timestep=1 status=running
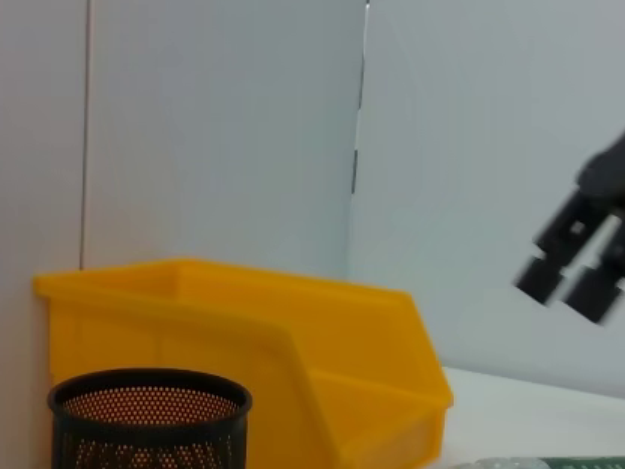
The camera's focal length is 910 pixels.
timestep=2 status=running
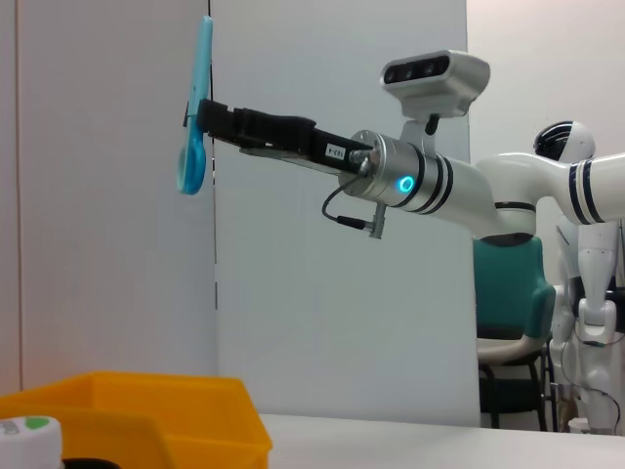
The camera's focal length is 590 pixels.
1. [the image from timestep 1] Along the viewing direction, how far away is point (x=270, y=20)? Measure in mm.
743
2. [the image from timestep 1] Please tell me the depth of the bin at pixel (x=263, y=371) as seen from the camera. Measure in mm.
455
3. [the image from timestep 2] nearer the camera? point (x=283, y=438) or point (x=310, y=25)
point (x=283, y=438)
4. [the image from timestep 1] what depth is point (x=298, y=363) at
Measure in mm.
442
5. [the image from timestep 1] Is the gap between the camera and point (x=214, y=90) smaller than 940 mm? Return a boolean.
True
